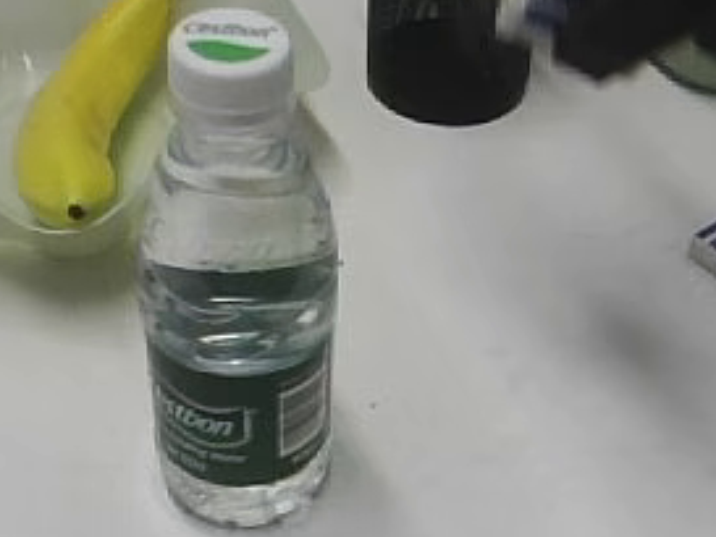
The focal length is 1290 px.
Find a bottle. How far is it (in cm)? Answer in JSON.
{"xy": [234, 234], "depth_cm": 34.4}
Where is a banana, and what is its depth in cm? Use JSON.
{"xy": [61, 155], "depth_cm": 46.7}
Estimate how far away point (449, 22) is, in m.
0.554
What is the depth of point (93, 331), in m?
0.488
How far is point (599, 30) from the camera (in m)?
0.383
